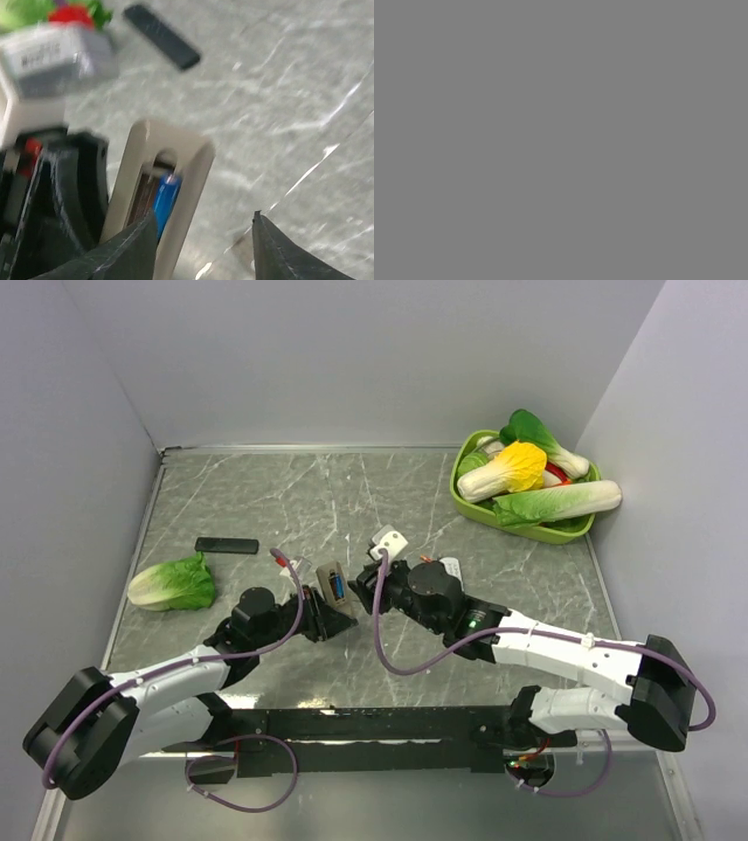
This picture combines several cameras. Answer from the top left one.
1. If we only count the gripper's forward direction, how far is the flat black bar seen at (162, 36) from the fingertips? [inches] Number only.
16
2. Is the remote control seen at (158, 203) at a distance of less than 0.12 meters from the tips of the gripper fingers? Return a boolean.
true
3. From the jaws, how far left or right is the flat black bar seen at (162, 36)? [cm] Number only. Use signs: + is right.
-7
